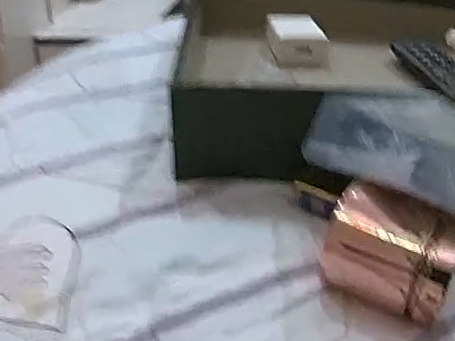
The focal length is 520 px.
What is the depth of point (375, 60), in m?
0.412
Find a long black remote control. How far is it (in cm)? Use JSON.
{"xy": [425, 60], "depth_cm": 37.5}
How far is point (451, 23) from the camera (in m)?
0.452
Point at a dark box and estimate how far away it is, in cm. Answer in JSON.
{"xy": [243, 113], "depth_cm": 24.4}
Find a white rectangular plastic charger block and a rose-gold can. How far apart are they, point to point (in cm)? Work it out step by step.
White rectangular plastic charger block: at (299, 41), depth ≈ 38.2 cm
Rose-gold can: at (392, 249), depth ≈ 19.1 cm
Gap across the image ≈ 14.5 cm
Depth gap = 38.2 − 19.1 = 19.1 cm
Distance = √(gap across the image² + depth gap²) = √(14.5² + 19.1²) = 24.0 cm
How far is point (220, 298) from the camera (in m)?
0.205
